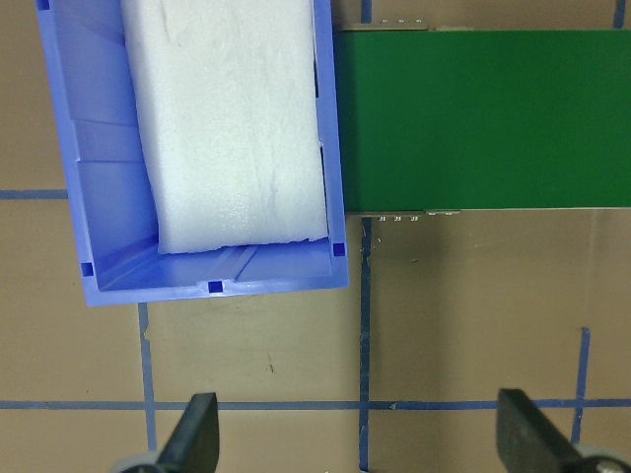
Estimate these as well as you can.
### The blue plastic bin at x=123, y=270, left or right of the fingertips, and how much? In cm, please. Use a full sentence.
Centering the tool tip on the blue plastic bin calls for a sideways translation of 17.6 cm to the left.

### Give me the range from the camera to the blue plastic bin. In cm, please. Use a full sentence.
As far as I can tell, the blue plastic bin is 38.0 cm from the camera.

